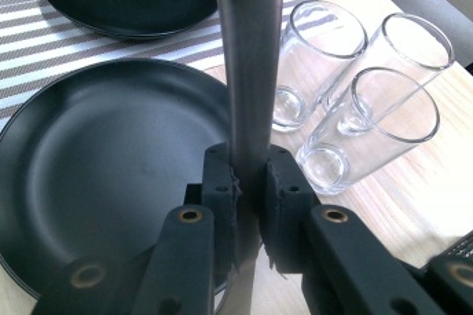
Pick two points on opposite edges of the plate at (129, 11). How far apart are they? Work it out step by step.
Real span ~ 15.7 cm
Opposite edges: (62, 12), (212, 12)
Span in the image = 212 - 62 = 150 px
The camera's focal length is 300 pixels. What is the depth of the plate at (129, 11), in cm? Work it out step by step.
Depth = focal length * real span / span in the image = 300 * 15.7 / 150 = 31.4 cm
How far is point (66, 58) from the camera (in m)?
0.305
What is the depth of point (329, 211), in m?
0.069
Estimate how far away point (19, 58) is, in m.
0.295
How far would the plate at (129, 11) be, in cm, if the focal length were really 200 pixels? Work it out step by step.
Depth = focal length * real span / span in the image = 200 * 15.7 / 150 = 20.9 cm
